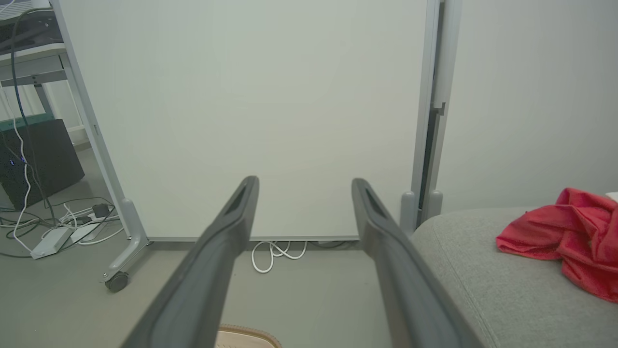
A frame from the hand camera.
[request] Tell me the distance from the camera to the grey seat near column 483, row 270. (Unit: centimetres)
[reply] 29.7cm
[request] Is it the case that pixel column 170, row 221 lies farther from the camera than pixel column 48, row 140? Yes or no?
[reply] no
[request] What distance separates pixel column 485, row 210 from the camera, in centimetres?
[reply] 42.6cm
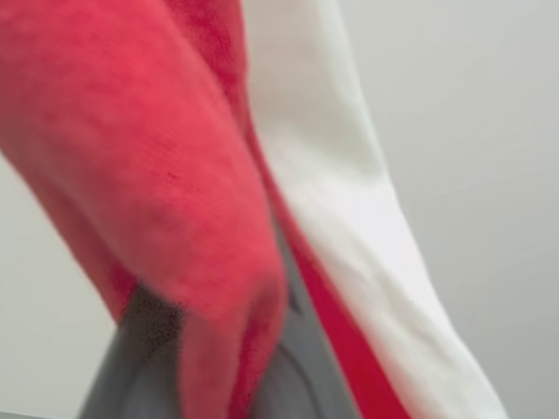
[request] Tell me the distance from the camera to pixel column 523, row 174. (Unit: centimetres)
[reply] 56.3cm
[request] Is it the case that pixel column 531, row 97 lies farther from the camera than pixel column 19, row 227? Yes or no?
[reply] no
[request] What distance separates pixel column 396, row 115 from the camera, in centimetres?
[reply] 55.6cm
